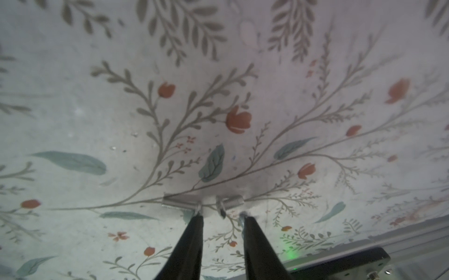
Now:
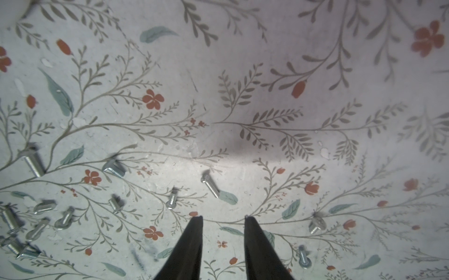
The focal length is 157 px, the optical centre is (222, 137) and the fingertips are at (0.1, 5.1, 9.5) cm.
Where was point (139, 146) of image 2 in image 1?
out of view
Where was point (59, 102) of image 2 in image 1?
out of view
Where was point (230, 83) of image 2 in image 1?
out of view
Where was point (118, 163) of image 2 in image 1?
out of view
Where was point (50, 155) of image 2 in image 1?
out of view
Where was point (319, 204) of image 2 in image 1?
[257, 147]
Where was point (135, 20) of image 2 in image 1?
out of view
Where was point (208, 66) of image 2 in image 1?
out of view
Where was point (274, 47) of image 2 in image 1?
out of view
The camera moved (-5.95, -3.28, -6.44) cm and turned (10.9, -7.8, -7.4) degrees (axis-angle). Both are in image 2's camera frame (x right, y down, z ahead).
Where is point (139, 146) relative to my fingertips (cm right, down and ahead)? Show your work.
Same point in image 1: out of view, so can't triangulate
Estimated depth ≈ 12.5 cm
Right of the camera = (x - centre x) · depth / focal length = (139 - 222) · 12.5 / 157 = -6.6 cm
Down from the camera = (y - centre y) · depth / focal length = (146 - 137) · 12.5 / 157 = 0.7 cm
Offset = (right, down, depth) - fingertips = (-6.6, 0.7, 12.5) - (0.1, 5.1, 9.5) = (-6.7, -4.4, 3.0) cm
Between the fingers? no
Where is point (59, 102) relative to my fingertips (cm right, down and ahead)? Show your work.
Same point in image 1: out of view, so can't triangulate
Estimated depth ≈ 11.5 cm
Right of the camera ≈ -12.0 cm
Down from the camera ≈ -2.4 cm
Offset = (right, down, depth) - fingertips = (-12.0, -2.4, 11.5) - (0.1, 5.1, 9.5) = (-12.1, -7.5, 2.0) cm
Between the fingers? no
